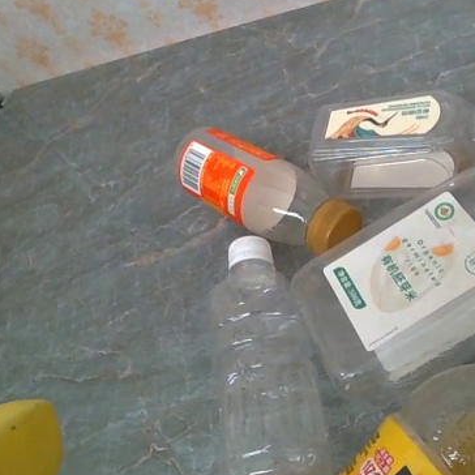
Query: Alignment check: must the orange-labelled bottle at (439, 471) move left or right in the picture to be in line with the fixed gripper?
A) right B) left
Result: B
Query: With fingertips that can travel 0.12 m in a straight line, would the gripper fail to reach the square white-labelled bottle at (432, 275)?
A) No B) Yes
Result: B
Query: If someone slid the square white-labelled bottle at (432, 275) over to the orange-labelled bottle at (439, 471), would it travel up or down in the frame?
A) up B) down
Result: B
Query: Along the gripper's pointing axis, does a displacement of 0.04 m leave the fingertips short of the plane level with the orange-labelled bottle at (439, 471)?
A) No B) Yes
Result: B
